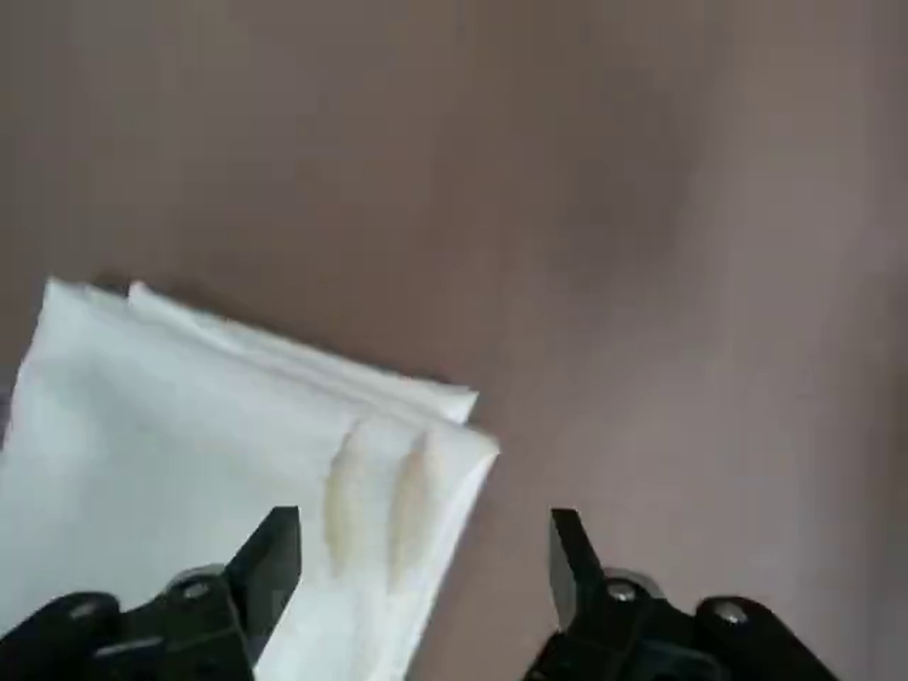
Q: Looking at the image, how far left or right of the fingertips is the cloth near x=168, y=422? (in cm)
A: left by 12.5 centimeters
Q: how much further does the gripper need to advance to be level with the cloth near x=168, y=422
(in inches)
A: 3.7 inches
